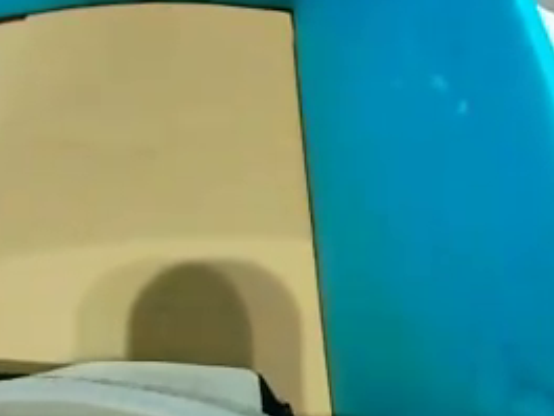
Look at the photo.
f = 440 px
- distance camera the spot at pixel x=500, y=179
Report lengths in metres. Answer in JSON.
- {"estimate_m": 0.093}
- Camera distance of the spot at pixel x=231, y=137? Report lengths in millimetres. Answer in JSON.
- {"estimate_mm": 205}
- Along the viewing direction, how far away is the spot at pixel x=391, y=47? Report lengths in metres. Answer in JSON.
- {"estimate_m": 0.140}
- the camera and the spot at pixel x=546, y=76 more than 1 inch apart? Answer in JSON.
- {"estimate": true}
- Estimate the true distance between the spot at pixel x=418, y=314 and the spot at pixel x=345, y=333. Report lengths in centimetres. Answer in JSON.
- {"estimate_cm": 5.1}
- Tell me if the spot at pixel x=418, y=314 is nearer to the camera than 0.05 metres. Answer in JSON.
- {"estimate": false}
